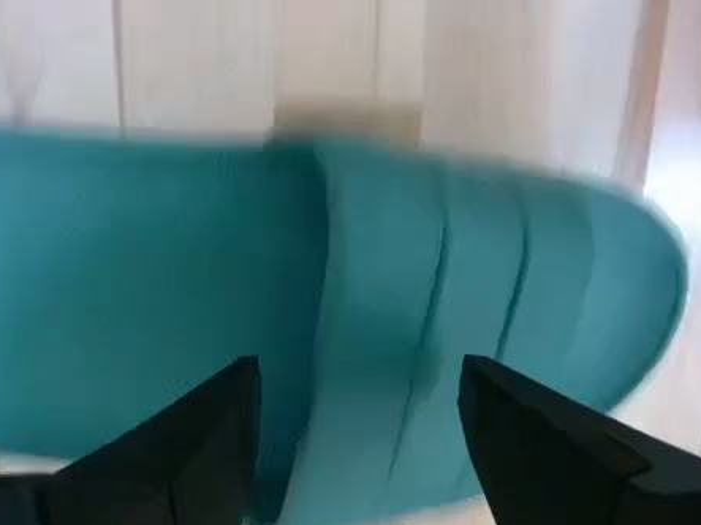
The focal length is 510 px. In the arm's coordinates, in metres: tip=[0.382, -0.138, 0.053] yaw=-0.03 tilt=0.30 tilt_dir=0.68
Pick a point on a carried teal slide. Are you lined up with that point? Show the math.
Carried teal slide: pixel (57, 269)
Where the gripper would land: (360, 374)
Gap right in the picture: about -0.070 m
Gap up in the picture: about 0.020 m
Picture right, in the arm's axes = (cos(yaw), sin(yaw)) = (cos(-0.03), sin(-0.03)) = (1.000, -0.030)
Picture up, in the arm's axes = (-sin(yaw), cos(yaw)) = (0.030, 1.000)
Move = gap right * picture right + gap up * picture up = -0.070 * (1.000, -0.030) + 0.020 * (0.030, 1.000) = (-0.069, 0.022) m
Target = tip + move = (0.382, -0.138) + (-0.069, 0.022) = (0.313, -0.116) m
Distance to move = sqrt((-0.069)^2 + 0.022^2) = 0.072 m
Lined up (within 0.02 m)? 0.072 >= 0.02, so no
